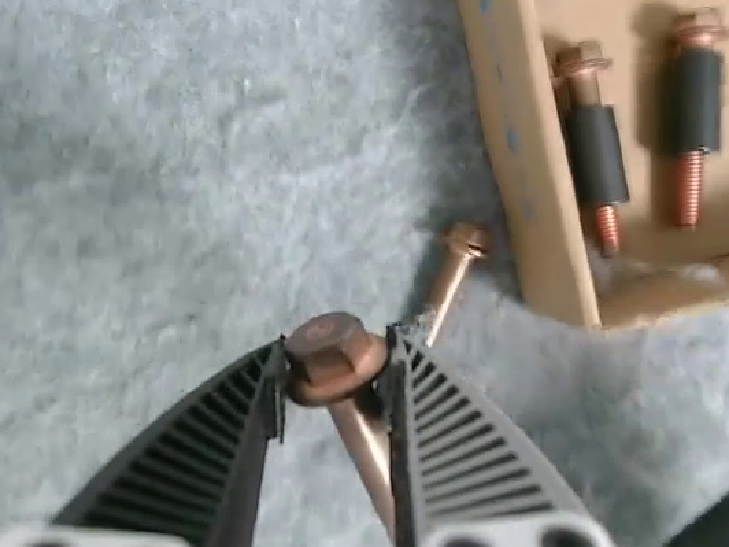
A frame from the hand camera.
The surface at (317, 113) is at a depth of 23 cm.
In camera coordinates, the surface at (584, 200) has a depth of 22 cm.
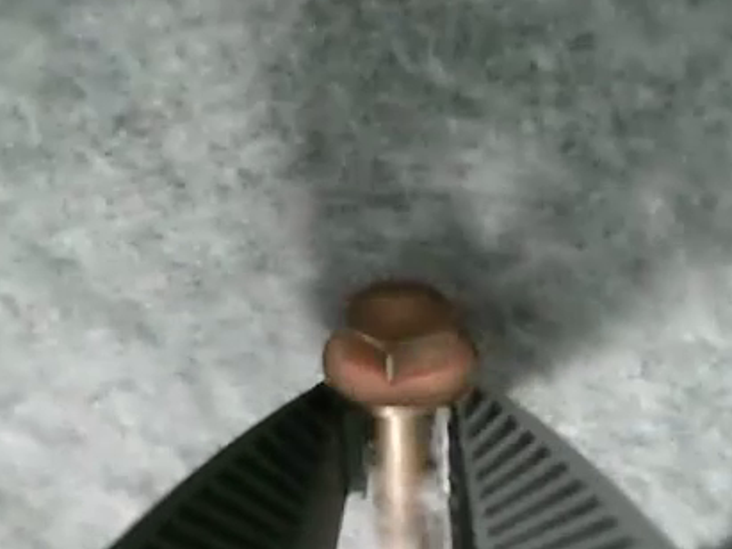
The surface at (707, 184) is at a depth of 10 cm.
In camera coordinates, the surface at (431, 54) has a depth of 10 cm.
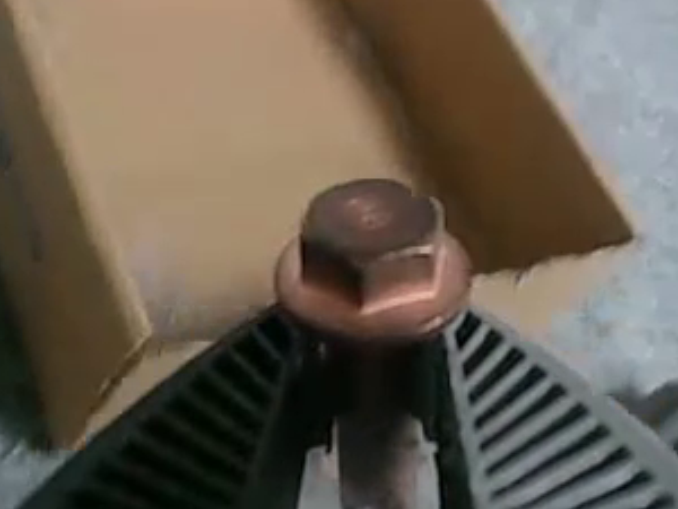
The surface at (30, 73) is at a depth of 21 cm.
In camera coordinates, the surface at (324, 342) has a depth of 12 cm.
